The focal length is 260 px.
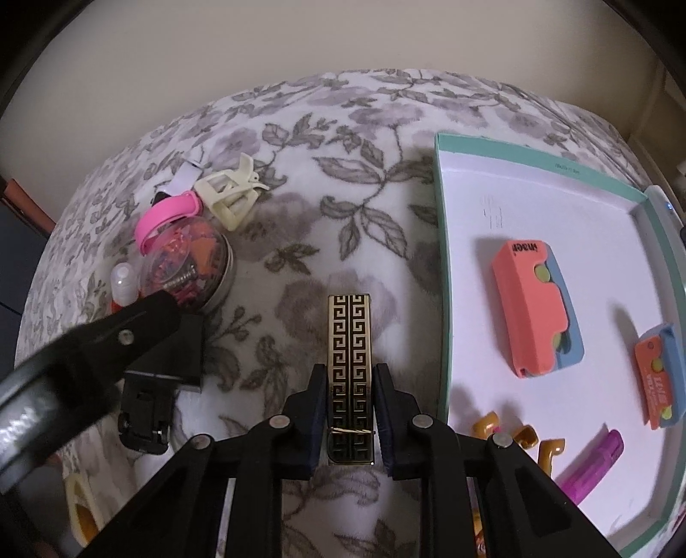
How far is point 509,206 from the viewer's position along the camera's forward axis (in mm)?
144

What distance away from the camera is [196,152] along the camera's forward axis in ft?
0.740

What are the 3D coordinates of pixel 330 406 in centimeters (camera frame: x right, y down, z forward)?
(-0.7, 4.4, 10.5)

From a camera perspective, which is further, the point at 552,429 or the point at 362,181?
the point at 362,181

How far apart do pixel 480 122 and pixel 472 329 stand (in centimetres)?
20.5

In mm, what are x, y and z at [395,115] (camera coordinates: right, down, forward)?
(44, -174, 199)

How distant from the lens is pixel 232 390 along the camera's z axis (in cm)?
13.1

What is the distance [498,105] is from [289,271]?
0.288 m

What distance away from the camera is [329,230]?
15.9 centimetres

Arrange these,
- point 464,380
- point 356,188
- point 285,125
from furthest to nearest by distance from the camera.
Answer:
point 285,125
point 356,188
point 464,380

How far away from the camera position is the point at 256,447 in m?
0.063

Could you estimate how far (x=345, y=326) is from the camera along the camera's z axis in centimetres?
11.8

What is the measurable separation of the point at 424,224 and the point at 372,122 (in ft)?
0.420

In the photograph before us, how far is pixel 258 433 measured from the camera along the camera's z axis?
0.226 ft

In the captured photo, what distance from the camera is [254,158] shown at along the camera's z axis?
0.666 ft

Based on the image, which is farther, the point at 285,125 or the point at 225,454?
the point at 285,125

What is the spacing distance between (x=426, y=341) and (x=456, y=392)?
0.030 meters

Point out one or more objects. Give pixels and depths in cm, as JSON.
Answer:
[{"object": "patterned bar", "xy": [350, 368], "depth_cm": 11.1}, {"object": "blanket", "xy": [299, 180], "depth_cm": 18.0}, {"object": "tray", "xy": [471, 214], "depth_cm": 14.5}]
